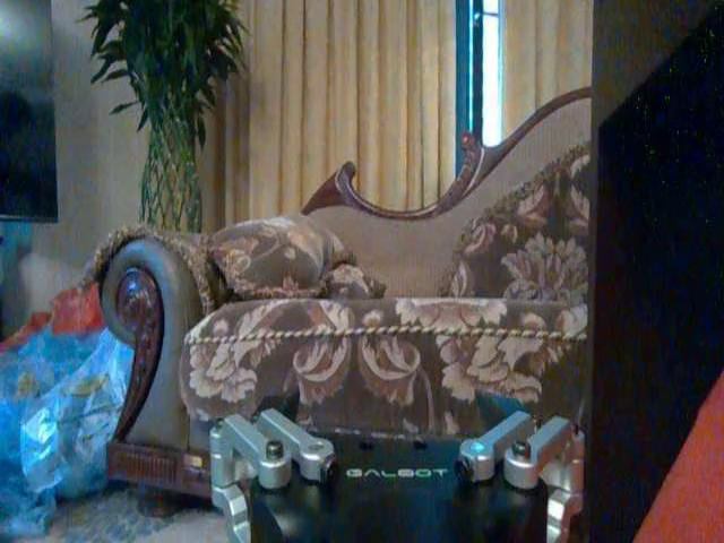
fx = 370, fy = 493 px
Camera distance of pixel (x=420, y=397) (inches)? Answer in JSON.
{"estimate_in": 29.2}

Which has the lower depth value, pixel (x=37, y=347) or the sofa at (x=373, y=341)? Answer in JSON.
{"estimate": "sofa at (x=373, y=341)"}

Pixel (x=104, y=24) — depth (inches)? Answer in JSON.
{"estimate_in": 70.6}

